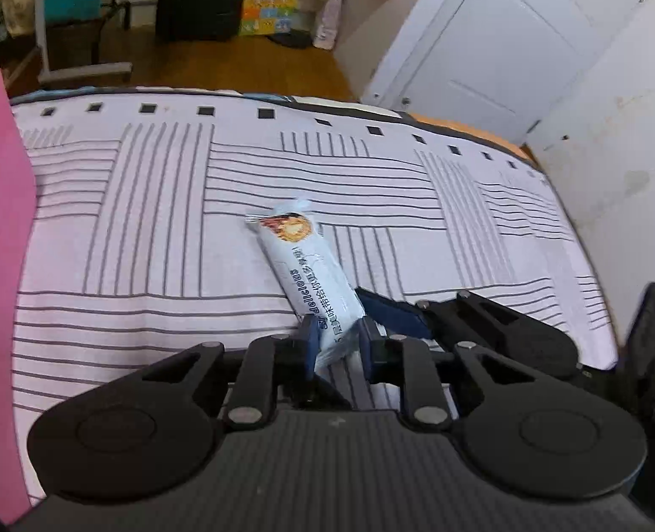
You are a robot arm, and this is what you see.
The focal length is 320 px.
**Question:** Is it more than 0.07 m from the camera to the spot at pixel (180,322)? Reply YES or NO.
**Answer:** YES.

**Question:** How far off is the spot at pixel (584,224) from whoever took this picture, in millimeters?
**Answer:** 1150 mm.

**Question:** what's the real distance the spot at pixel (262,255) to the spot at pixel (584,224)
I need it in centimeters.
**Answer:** 160.8 cm.

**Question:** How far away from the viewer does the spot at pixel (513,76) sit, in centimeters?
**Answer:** 102.3 cm.

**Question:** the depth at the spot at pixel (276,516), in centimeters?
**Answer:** 3.7 cm.

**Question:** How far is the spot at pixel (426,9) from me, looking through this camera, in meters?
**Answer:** 0.765 m.

